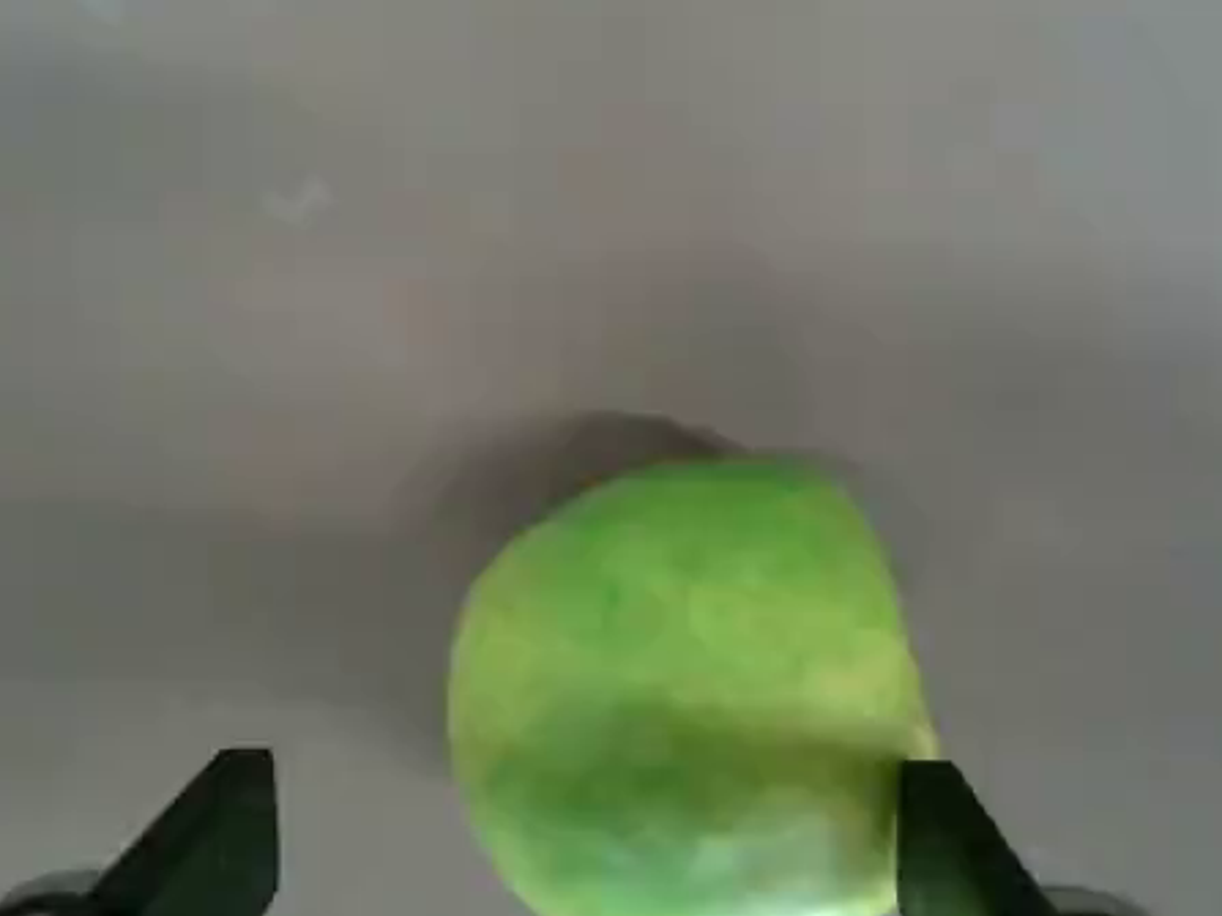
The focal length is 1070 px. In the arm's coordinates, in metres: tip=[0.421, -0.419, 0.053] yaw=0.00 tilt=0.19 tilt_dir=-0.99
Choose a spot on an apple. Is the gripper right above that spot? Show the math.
Apple: pixel (690, 706)
Going straight down, the gripper lands at: (593, 769)
Gap right in the image ≈ 0.013 m
Gap up in the image ≈ 0.019 m
Image right, in the arm's axes = (cos(yaw), sin(yaw)) = (cos(0.00), sin(0.00)) = (1.000, 0.000)
Image up, in the arm's axes = (-sin(yaw), cos(yaw)) = (0.000, 1.000)
Move = gap right · image right + gap up · image up = 0.013 · (1.000, 0.000) + 0.019 · (0.000, 1.000) = (0.013, 0.019) m
New position = tip + move = (0.421, -0.419) + (0.013, 0.019) = (0.434, -0.400) m
Length of the move = √(0.013² + 0.019²) = 0.023 m
Lined up (within 0.02 m)? 0.023 ≥ 0.02, so no
